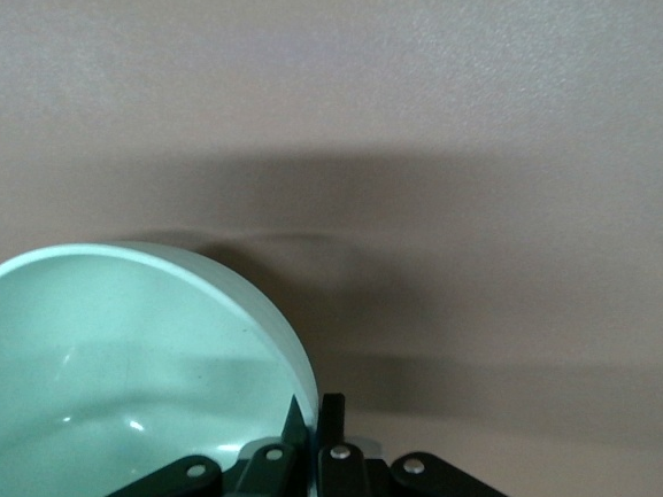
camera-to-bowl at (116,357) distance: 18.8 cm
depth of pixel (156,39): 16.8 cm
estimated depth of pixel (559,85): 14.6 cm
pixel (116,411) camera distance: 19.0 cm
pixel (441,328) range from camera: 17.7 cm
pixel (66,334) z-depth: 17.6 cm
est. distance pixel (156,39) to the bowl at (116,357): 12.8 cm
